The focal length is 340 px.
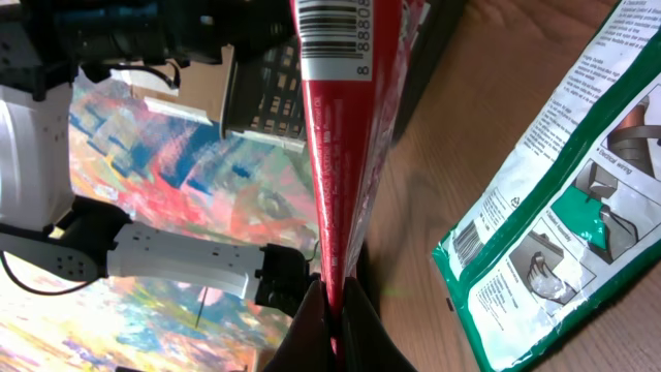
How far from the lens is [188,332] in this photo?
5.049ft

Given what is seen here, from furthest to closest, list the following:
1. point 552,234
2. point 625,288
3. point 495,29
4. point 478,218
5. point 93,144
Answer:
point 93,144
point 495,29
point 478,218
point 552,234
point 625,288

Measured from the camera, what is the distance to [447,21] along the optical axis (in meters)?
0.461

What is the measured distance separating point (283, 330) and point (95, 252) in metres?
1.291

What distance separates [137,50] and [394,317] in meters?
0.400

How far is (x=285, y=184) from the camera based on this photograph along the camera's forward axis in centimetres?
111.2

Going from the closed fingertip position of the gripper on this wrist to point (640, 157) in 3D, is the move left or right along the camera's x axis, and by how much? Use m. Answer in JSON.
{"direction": "right", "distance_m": 0.163}

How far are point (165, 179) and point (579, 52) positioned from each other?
3.615 feet

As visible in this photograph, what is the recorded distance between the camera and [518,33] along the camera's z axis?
1.059 feet

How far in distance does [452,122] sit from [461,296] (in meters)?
0.211

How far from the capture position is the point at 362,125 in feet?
0.241

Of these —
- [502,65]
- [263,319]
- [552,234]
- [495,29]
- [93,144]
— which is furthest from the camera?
[263,319]

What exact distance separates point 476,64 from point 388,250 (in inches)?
10.55

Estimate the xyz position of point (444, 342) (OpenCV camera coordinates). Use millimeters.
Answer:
(110, 148, 311)

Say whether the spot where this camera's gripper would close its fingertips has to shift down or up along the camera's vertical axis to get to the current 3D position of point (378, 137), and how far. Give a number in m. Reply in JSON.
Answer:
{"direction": "up", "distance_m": 0.046}

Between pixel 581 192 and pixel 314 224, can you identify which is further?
pixel 314 224

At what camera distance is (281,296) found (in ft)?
1.541

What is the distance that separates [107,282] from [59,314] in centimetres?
33.7

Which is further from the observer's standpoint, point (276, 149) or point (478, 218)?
point (276, 149)

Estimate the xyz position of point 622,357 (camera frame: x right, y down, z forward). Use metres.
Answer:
(0.154, 0.090, 0.173)

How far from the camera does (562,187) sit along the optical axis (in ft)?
0.706

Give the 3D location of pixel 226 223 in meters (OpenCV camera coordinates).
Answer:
(-0.356, 0.139, 1.186)

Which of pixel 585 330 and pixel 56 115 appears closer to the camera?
pixel 585 330

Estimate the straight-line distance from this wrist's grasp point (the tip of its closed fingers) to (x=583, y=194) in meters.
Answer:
0.186

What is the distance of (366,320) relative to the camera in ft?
0.223

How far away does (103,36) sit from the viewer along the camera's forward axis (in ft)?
0.929

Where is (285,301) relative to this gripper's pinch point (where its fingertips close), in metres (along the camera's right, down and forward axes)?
(-0.059, 0.130, 0.377)
